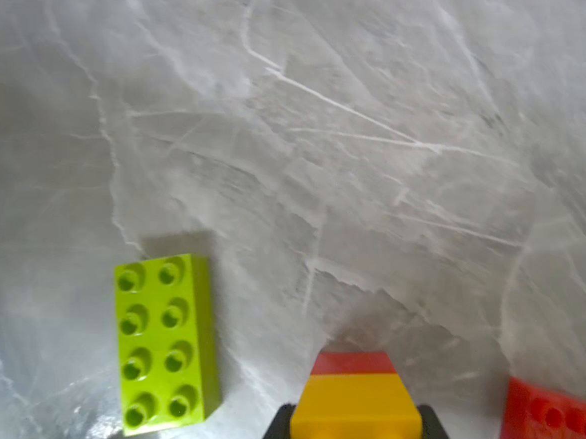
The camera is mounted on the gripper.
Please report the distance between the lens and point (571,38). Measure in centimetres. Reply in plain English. Along the camera's viewing axis, point (571,38) is 16.2 centimetres out.
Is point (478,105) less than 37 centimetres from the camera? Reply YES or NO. YES.
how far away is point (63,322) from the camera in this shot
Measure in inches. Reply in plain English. The distance from the camera to point (63,322) is 6.9 inches.
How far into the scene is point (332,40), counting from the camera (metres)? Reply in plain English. The distance between the lens and point (332,40) is 0.181 metres.
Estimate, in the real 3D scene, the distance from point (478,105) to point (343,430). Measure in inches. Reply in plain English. Measured point to point, point (478,105) and point (343,430) are 6.2 inches apart.
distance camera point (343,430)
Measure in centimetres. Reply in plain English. The camera is separated from point (343,430) by 7.8 centimetres.
